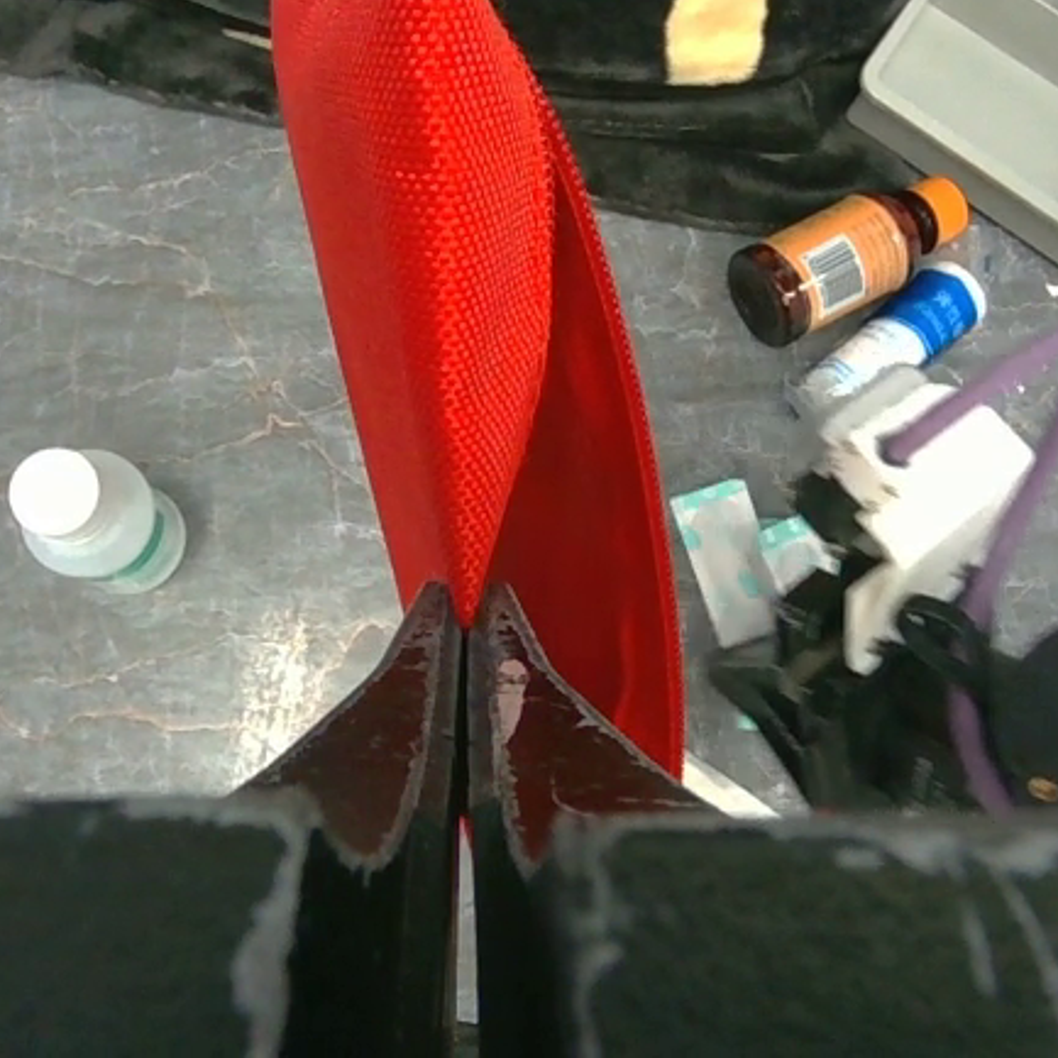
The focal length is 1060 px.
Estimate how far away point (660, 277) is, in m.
0.468
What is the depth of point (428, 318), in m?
0.110
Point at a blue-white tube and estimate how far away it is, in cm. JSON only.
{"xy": [934, 311], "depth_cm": 43.8}
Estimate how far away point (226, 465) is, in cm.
44.1
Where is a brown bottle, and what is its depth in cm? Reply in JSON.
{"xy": [827, 265], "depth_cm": 42.5}
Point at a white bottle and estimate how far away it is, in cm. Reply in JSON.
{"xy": [101, 521], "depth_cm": 34.8}
